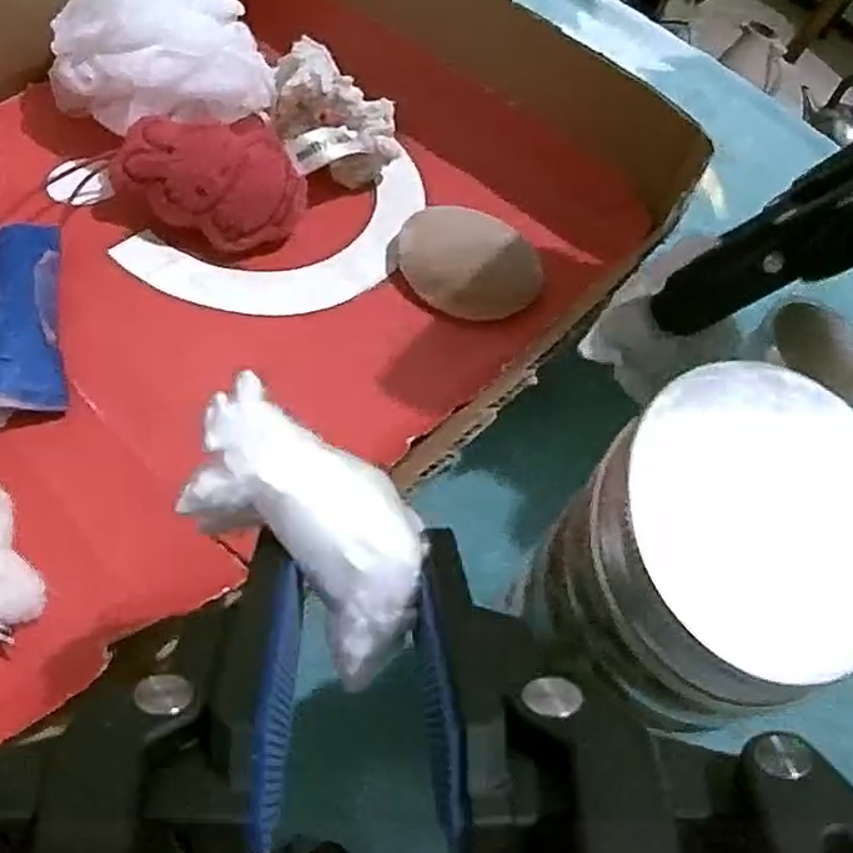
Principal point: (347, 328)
With the camera at the origin and axes x right, y down, z forward, what are the coordinates of the red knitted toy in cm?
(-4.8, -6.0, 25.8)
Output the position of the blue pouch relative to the camera: x, y, z in cm, axes x right, y down, z forward.
(-10.5, -1.1, 22.6)
Roughly where is the white cotton wad relative to the camera, in cm? Use x right, y down, z forward for the axes and give x, y, z.
(-0.5, 2.3, 10.7)
Please state where the metal lid is relative to the camera as three numbers (x, y, z) in cm, using axes x right, y down, z forward.
(5.8, 2.6, 9.8)
